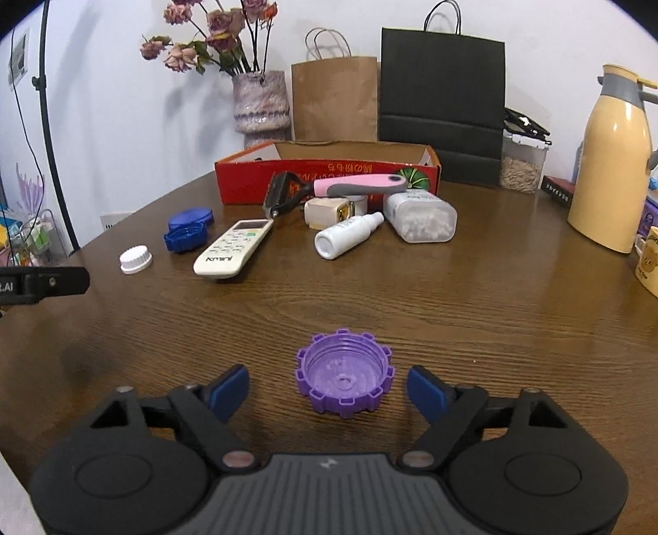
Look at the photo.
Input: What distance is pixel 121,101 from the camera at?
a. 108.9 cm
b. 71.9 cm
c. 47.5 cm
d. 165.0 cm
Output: b
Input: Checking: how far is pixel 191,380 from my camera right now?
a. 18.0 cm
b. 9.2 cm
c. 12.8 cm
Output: a
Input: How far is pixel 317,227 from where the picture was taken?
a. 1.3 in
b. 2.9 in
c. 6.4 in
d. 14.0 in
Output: d
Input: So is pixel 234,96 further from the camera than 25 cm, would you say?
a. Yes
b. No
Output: a
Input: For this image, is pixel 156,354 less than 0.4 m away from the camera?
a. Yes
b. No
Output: a
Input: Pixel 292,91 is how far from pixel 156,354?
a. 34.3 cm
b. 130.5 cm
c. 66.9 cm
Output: c
